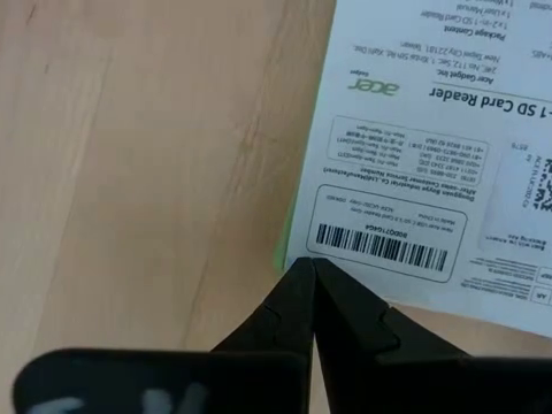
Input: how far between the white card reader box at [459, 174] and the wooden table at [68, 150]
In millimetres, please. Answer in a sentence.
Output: The direct distance between the white card reader box at [459, 174] and the wooden table at [68, 150] works out to 106 mm.
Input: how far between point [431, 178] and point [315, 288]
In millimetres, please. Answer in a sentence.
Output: The direct distance between point [431, 178] and point [315, 288] works out to 40 mm.
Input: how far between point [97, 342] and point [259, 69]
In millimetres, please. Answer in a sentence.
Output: The direct distance between point [97, 342] and point [259, 69] works out to 93 mm.
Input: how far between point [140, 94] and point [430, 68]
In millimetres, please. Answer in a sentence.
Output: The direct distance between point [140, 94] and point [430, 68] works out to 77 mm.
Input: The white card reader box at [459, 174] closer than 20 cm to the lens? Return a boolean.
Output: true
